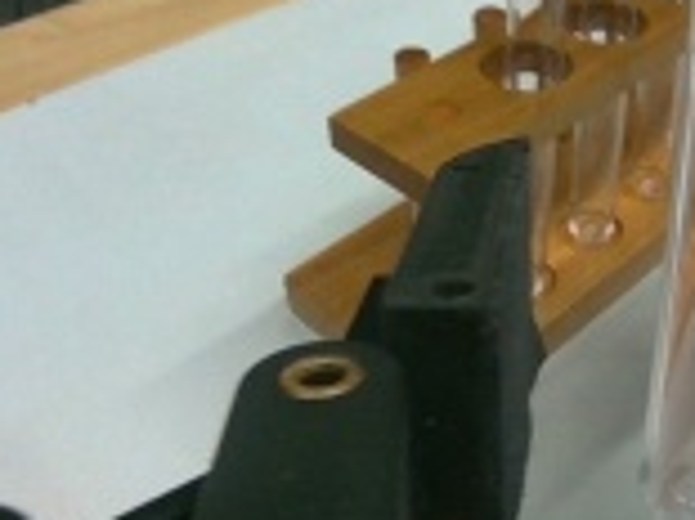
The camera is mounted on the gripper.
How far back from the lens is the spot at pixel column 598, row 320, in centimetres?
Roughly 27.9 cm from the viewpoint.
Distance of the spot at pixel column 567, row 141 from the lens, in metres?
About 0.259 m.
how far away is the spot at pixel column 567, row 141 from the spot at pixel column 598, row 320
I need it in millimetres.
Just about 56 mm.
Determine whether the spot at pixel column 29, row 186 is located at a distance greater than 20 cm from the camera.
Yep.
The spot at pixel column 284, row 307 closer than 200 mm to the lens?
Nope.
